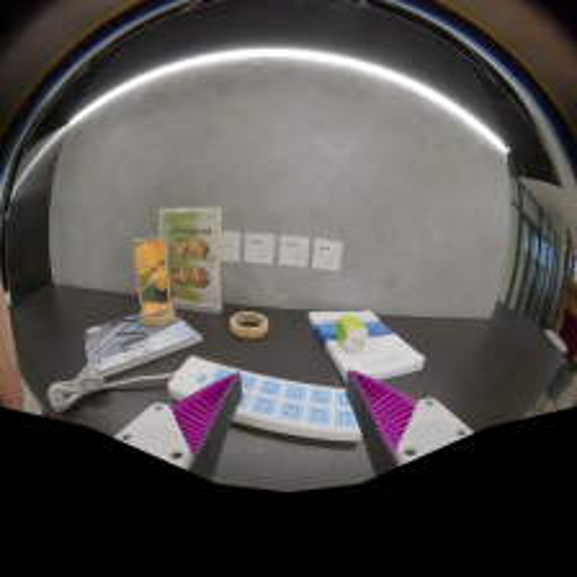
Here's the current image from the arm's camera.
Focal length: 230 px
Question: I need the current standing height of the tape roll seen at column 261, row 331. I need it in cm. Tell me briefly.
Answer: I'd say 2.9 cm.

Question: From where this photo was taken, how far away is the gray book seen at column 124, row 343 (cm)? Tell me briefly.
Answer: I'd say 42.5 cm.

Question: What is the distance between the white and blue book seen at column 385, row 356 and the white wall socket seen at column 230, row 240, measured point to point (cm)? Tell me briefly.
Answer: Somewhere around 54.6 cm.

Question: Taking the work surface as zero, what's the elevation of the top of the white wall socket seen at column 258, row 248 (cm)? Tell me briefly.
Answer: Its top is 23.1 cm up.

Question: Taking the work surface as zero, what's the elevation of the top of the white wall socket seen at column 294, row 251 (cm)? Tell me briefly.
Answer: Its top is 23.2 cm up.

